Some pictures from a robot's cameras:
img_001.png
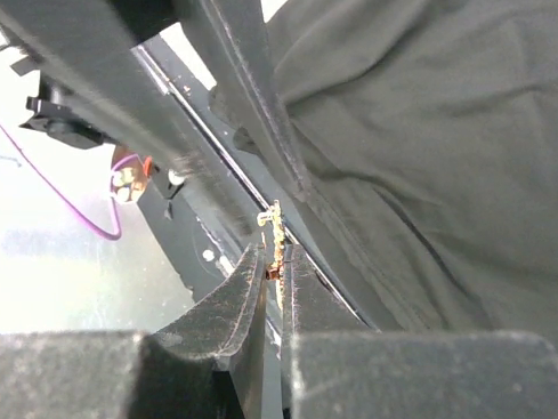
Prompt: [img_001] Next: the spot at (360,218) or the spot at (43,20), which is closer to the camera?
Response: spot at (43,20)

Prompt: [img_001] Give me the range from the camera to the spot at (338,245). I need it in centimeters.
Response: 36.0

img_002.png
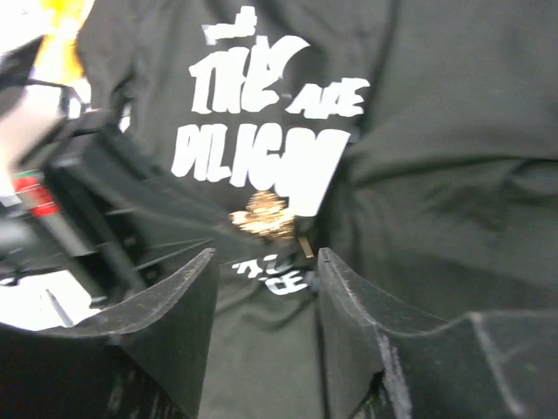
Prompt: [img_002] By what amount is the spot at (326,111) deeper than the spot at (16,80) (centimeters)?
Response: 4.6

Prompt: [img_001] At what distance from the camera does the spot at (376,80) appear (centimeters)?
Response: 34.6

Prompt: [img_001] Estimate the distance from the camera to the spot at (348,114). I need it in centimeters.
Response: 35.6

